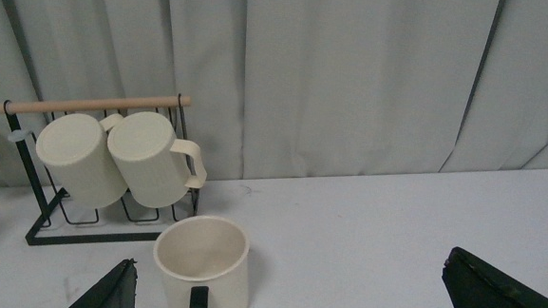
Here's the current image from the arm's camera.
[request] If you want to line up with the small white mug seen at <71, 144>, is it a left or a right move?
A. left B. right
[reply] A
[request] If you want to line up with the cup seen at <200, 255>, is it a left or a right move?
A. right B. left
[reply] B
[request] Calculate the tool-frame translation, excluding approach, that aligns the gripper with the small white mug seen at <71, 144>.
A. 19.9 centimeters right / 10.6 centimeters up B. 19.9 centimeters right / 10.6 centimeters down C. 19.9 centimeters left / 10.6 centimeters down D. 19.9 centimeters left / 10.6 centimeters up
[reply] C
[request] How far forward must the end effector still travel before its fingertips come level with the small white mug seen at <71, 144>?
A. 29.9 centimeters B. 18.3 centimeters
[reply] A
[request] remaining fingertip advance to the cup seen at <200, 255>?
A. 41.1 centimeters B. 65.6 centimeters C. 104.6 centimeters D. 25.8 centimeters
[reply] D
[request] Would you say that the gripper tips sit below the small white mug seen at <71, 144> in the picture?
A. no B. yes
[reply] B
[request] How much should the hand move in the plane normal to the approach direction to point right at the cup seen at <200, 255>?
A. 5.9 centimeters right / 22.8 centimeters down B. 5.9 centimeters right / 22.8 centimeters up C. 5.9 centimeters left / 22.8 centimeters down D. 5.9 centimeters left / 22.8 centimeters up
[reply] C
